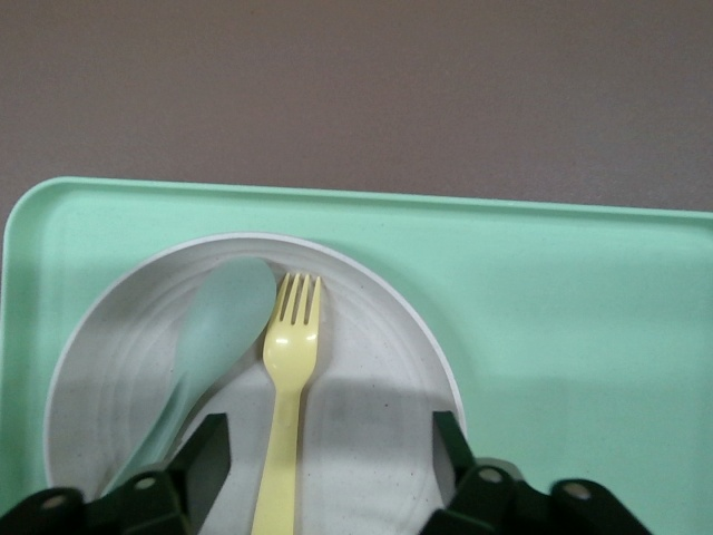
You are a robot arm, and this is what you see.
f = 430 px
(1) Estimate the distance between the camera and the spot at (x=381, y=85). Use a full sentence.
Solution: The depth at the spot at (x=381, y=85) is 22.2 centimetres.
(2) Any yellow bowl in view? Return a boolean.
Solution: false
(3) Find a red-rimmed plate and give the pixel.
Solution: I can't find the red-rimmed plate in this picture.
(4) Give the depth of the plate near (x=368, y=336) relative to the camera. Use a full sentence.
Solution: The camera sees the plate near (x=368, y=336) at a depth of 21.6 centimetres.
